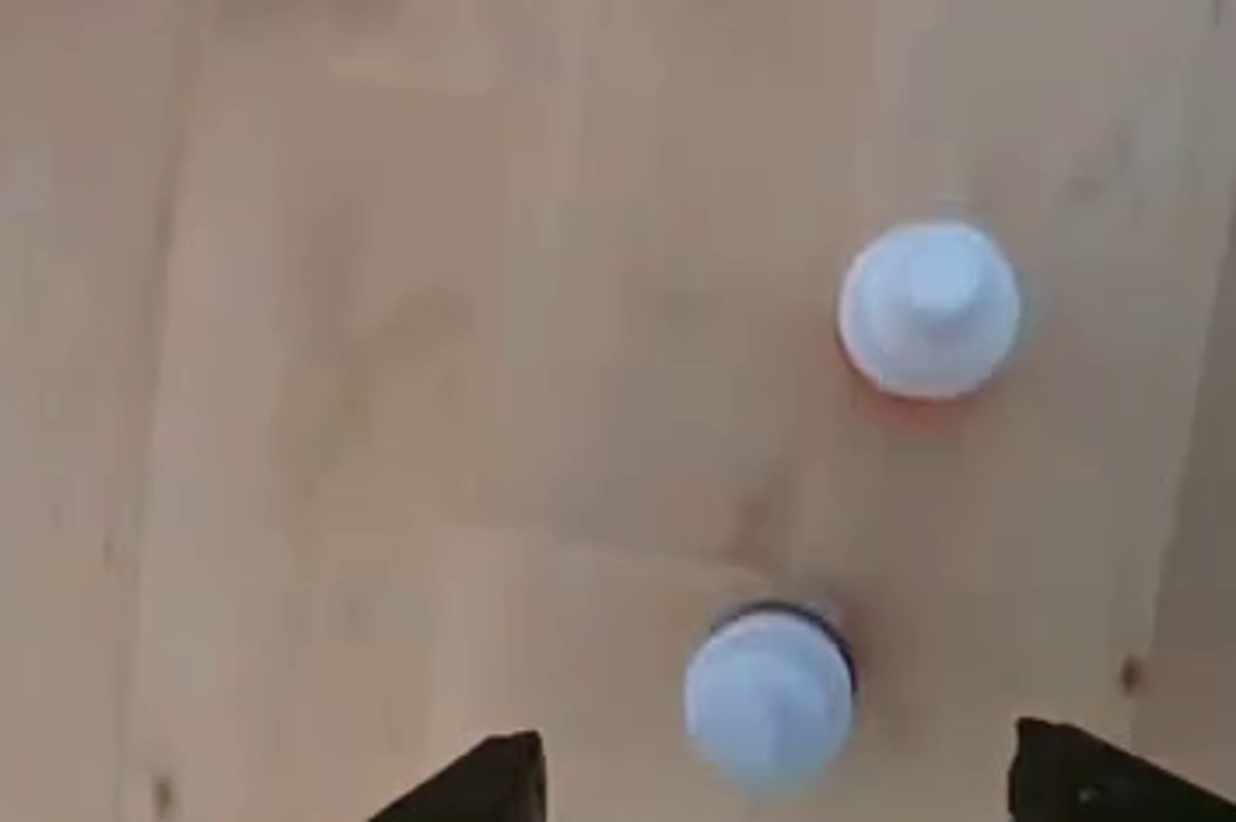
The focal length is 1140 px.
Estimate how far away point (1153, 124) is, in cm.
13.8
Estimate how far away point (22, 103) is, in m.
0.165
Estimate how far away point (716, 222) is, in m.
0.148
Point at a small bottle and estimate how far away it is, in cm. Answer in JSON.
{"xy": [929, 288], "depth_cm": 10.4}
